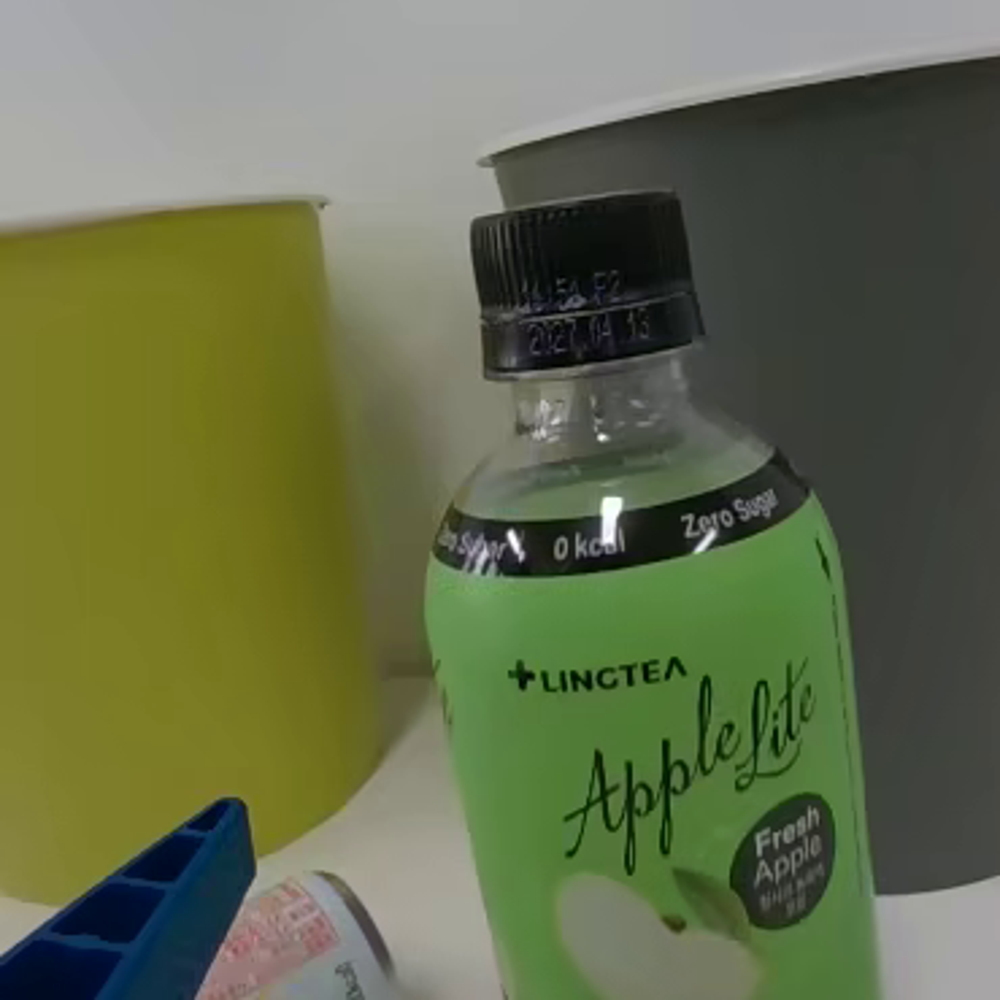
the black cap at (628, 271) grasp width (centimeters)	2.0
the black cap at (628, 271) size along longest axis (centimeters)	2.9
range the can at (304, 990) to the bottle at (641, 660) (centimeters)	17.0
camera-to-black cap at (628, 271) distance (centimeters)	13.6
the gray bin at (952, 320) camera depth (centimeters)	25.4
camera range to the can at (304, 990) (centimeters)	24.8
